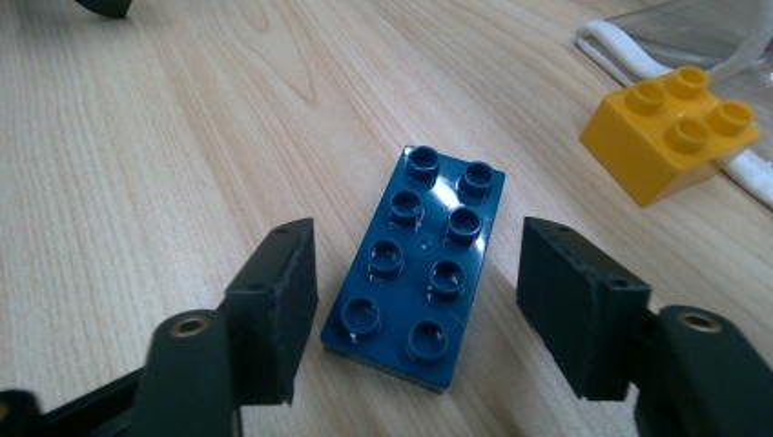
The blue brick less wide than 20 mm?
Answer:
No.
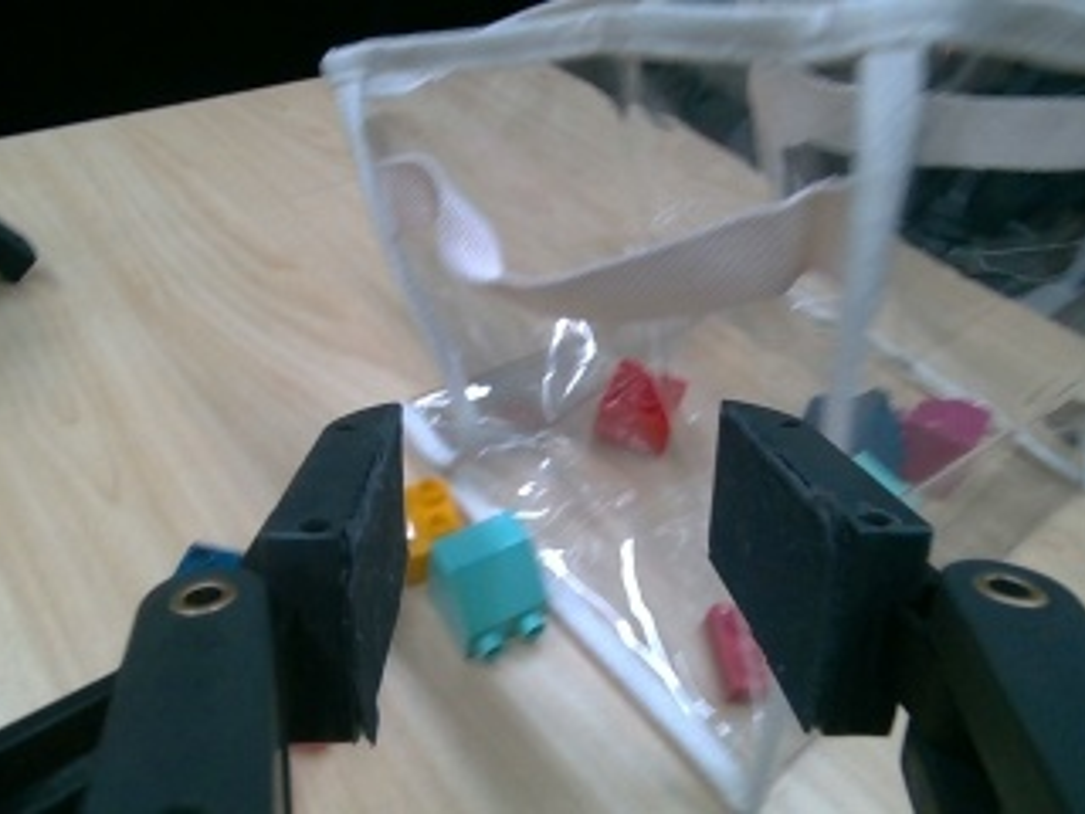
The teal brick at <483, 585> less wide than 20 mm?
Answer:
No.
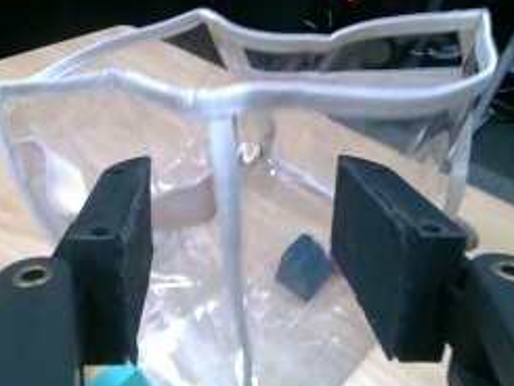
The blue block at <305, 269> less wide than 24 mm?
Answer:
No.
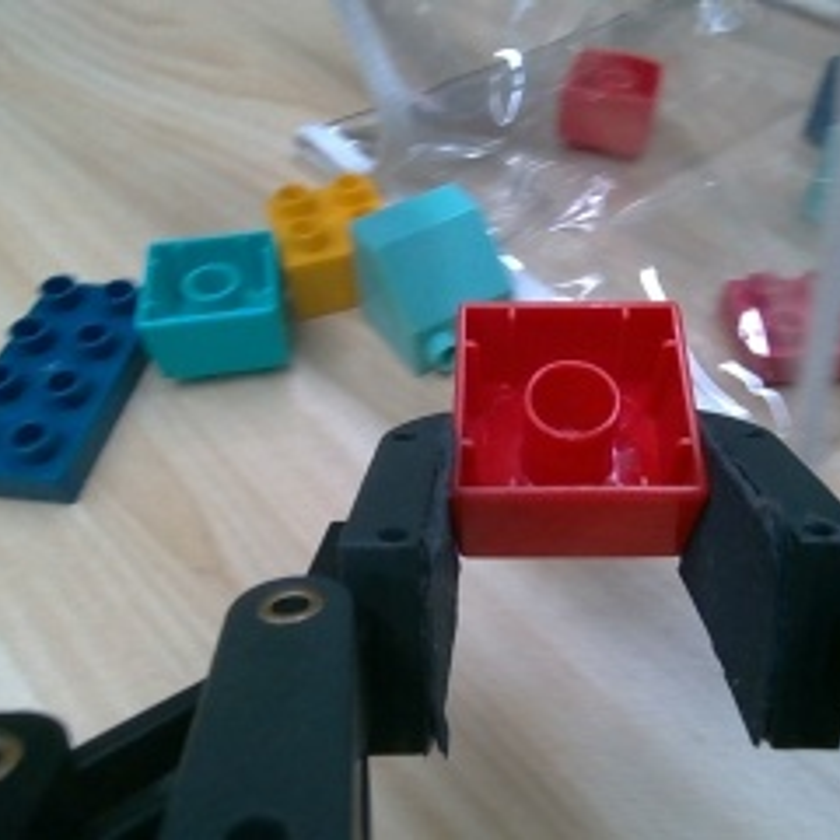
The teal plastic building brick at <208, 316> less wide than 10 mm?
Answer:
No.
